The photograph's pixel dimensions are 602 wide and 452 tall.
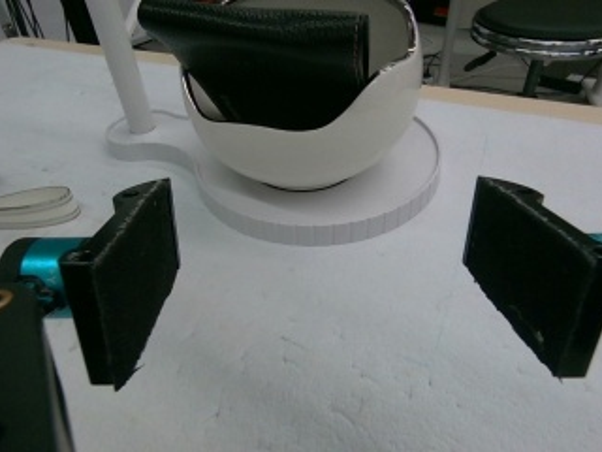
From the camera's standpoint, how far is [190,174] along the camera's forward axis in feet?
0.950

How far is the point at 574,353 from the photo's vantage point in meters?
0.080

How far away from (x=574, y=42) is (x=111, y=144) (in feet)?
2.955

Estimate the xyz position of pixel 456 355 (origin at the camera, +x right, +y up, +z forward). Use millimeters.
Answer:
(66, -55, 176)

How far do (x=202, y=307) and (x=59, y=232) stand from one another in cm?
12.1

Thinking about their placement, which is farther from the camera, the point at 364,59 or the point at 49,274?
the point at 364,59

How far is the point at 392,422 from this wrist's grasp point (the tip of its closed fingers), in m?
0.085

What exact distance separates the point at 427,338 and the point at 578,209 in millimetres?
135

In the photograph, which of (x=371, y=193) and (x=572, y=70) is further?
(x=572, y=70)

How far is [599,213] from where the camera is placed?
240 mm

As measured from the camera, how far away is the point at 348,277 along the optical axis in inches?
8.32

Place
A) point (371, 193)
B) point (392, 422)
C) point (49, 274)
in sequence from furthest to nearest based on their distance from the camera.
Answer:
1. point (371, 193)
2. point (392, 422)
3. point (49, 274)

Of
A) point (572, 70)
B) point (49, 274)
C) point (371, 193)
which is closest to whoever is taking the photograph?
point (49, 274)

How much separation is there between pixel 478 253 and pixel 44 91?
1.583 ft

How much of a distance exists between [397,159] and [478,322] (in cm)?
12.0

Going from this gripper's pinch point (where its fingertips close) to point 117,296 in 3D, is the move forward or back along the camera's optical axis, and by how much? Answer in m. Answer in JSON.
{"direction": "back", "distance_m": 0.035}

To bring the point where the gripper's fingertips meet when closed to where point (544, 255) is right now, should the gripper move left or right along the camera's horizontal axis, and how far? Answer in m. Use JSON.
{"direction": "right", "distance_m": 0.044}

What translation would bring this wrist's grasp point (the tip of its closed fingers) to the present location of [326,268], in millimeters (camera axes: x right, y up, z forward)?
(8, -14, 105)

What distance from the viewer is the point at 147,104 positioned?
1.016ft

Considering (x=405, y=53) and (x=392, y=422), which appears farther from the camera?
(x=405, y=53)

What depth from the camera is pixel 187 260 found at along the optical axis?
0.744ft

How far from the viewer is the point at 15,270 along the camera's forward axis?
0.078m

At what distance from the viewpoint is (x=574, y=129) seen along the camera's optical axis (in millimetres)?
311

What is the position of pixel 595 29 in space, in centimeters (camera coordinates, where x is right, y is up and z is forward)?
(57.5, 38.5, 81.1)

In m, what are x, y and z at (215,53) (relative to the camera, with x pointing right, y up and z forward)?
(-0.038, 0.076, 0.179)

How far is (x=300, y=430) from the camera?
0.510 feet
